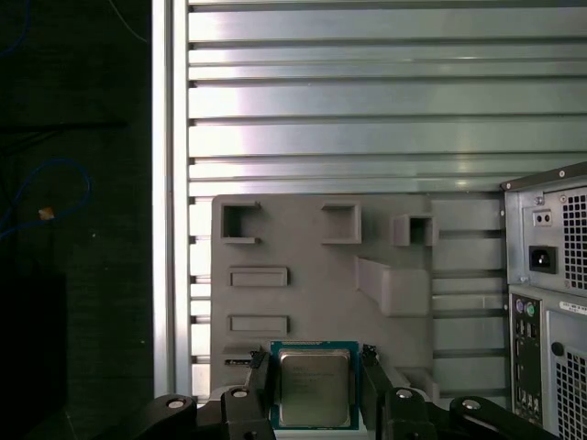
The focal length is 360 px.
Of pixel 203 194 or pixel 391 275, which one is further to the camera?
pixel 203 194

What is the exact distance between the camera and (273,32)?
1.221 ft

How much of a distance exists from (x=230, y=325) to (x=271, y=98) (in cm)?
23.0

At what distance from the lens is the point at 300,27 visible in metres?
0.372

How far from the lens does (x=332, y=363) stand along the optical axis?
0.489 feet

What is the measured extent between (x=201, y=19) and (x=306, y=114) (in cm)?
14.8

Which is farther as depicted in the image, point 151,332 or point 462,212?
point 151,332

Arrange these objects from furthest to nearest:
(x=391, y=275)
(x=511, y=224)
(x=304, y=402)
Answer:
(x=511, y=224)
(x=391, y=275)
(x=304, y=402)

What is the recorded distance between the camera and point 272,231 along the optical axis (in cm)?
35.9

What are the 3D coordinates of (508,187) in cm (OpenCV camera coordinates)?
(21.0, -3.8, 34.9)

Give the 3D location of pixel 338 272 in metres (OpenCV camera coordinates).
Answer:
(0.046, 0.045, 0.356)

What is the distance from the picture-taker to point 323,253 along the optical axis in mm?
357

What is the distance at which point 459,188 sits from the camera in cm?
36.7

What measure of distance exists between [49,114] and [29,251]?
1.575 feet

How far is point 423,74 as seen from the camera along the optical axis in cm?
37.0

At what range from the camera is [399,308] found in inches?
8.55

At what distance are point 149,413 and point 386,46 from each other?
15.21 inches
